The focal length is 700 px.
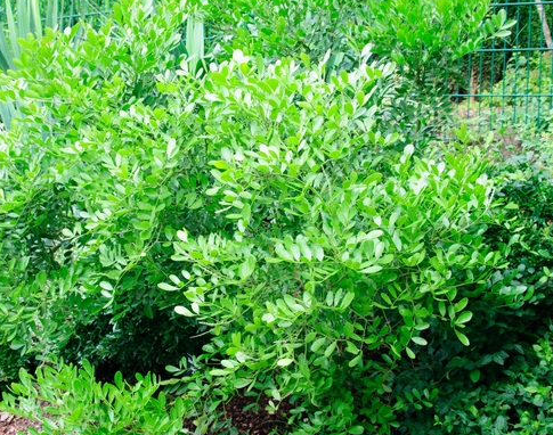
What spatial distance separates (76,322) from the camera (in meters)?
3.12

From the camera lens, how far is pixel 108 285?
2588mm

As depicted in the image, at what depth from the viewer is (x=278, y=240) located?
92.5 inches

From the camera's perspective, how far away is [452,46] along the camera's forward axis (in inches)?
121

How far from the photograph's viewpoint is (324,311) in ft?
8.00

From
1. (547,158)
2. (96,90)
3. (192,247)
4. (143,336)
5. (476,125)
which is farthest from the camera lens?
(476,125)

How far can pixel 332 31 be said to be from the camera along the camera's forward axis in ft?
10.9

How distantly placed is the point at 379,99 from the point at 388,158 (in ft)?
0.80

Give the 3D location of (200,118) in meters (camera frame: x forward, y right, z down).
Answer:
(2.71, -0.29, -0.38)

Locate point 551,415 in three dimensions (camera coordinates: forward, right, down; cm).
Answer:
(271, 105, 76)

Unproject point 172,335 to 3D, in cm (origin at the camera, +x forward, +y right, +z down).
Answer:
(331, -49, 56)

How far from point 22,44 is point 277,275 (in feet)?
4.64

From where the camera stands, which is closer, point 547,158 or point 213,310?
point 213,310

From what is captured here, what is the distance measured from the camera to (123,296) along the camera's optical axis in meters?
3.04

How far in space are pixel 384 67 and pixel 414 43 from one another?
1.02 feet

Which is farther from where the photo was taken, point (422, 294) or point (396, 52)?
point (396, 52)

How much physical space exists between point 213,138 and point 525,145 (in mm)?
2187

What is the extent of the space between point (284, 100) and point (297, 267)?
22.9 inches

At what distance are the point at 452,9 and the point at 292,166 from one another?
123 centimetres

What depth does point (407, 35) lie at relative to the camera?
2967mm

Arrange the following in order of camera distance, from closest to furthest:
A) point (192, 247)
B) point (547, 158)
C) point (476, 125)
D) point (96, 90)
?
point (192, 247) < point (96, 90) < point (547, 158) < point (476, 125)

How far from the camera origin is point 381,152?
2945 mm
